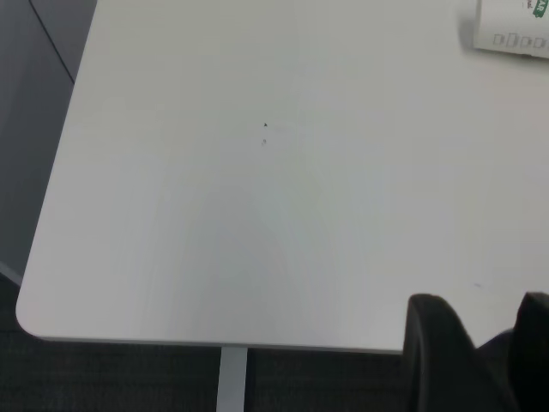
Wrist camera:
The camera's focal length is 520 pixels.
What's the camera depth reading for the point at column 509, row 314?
Approx. 46.1 cm.
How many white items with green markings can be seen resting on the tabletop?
Just one
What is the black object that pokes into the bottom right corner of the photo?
It is the gripper that the camera is mounted with.
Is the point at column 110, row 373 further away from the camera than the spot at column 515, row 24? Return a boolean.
True
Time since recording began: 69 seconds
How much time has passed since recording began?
69 seconds have passed since recording began.
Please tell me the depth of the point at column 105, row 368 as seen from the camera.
Approx. 126.1 cm.
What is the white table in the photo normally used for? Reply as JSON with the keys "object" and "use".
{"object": "white table", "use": "providing a flat surface to work at or put things on"}
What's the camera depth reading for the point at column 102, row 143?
Approx. 55.2 cm.
